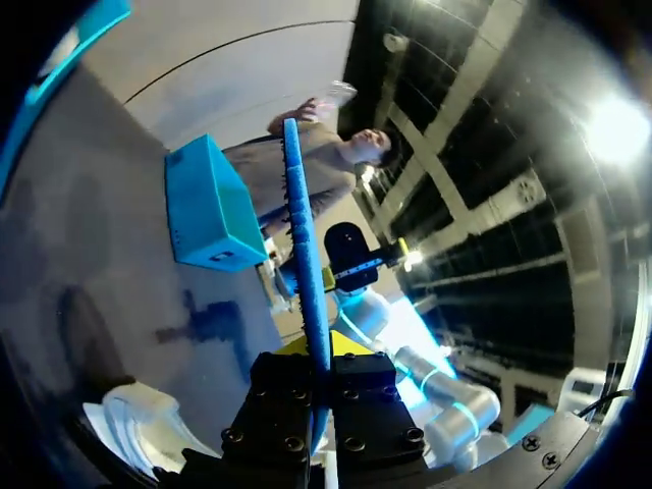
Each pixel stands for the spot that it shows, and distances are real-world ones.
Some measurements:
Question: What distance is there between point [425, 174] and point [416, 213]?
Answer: 108.9 centimetres

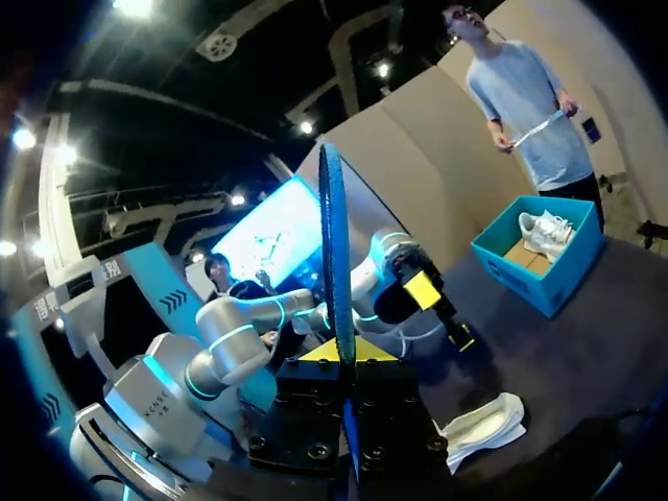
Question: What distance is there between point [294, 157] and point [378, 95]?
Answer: 230.1 centimetres

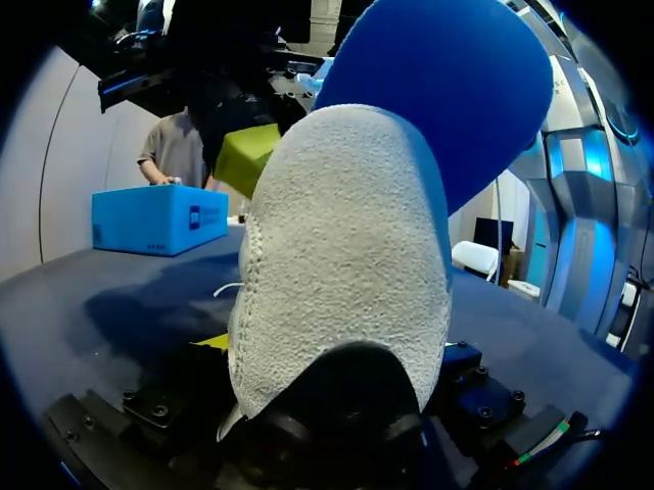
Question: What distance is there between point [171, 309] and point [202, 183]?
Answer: 95.3 centimetres

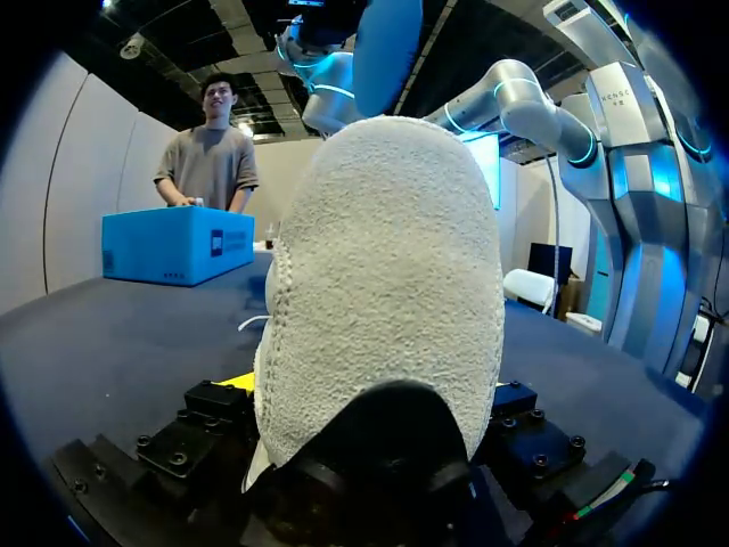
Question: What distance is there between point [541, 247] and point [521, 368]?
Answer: 259.9 centimetres

